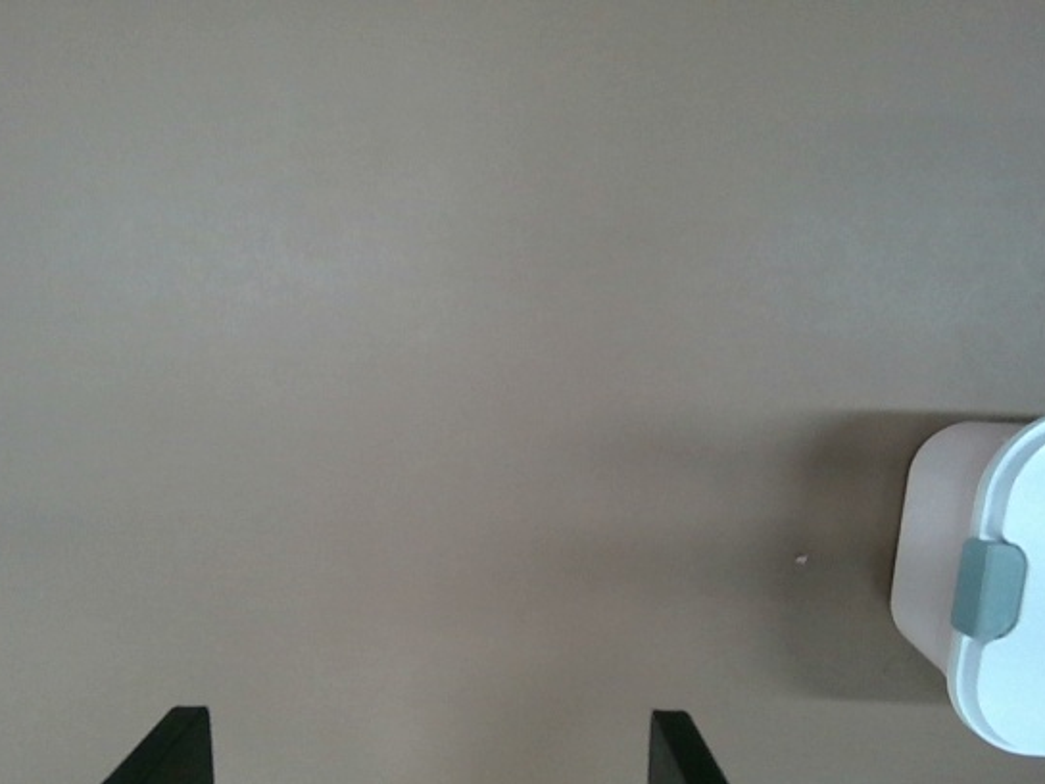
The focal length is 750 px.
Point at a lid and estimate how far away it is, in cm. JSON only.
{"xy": [1019, 606], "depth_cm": 47.8}
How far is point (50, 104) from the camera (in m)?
0.591
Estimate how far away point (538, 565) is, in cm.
64.8
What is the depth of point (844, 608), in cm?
64.8
